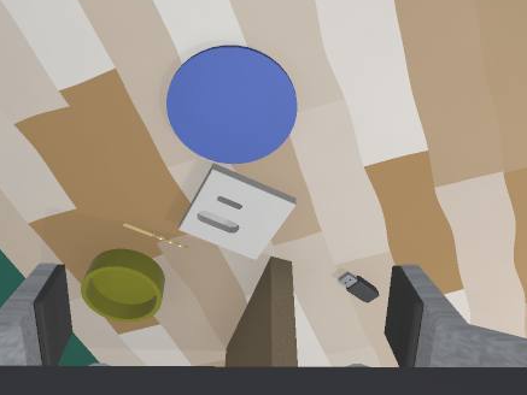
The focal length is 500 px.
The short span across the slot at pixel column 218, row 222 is 0.5 inches.
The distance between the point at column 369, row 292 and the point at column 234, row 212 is 5.9 inches.
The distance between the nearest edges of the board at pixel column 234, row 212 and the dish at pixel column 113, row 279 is 2.0 inches.
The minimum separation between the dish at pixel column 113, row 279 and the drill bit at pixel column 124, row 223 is 1.0 inches.
